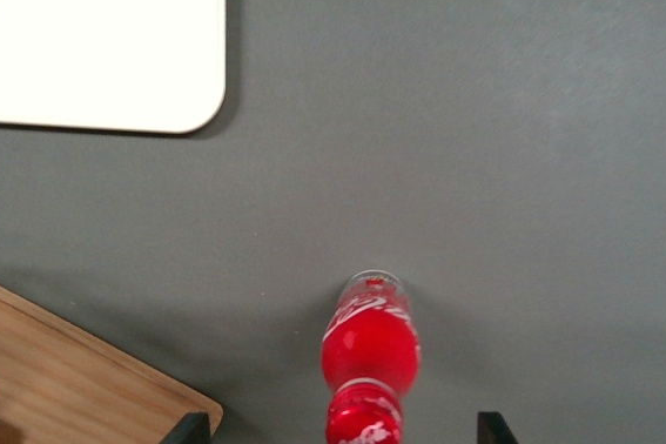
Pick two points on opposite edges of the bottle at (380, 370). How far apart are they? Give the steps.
True span ≈ 4.8 cm
Edge pixels: (322, 370), (417, 370)
Span in pixels = 417 − 322 = 95 px
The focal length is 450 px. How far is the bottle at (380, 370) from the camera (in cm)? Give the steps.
Distance from the camera = focal length × true span / span in pixels = 450 × 4.8 / 95 = 22.7 cm
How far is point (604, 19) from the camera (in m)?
0.309
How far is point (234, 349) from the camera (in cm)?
35.7
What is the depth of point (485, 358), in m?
0.356
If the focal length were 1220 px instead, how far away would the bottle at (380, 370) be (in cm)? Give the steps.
Distance from the camera = focal length × true span / span in pixels = 1220 × 4.8 / 95 = 61.6 cm
